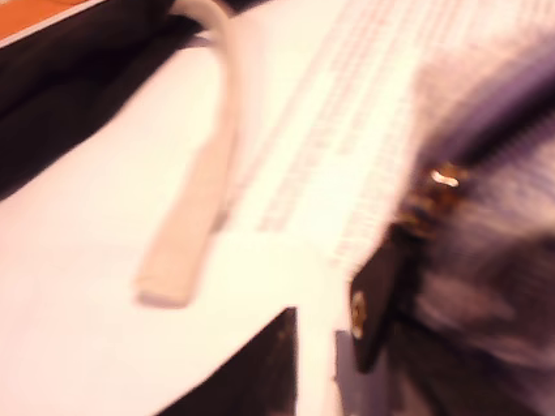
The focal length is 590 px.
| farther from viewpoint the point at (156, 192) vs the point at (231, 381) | point at (156, 192) |
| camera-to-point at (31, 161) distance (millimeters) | 199 |
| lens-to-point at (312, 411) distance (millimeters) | 143 |
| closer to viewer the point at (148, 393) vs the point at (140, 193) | point at (148, 393) |
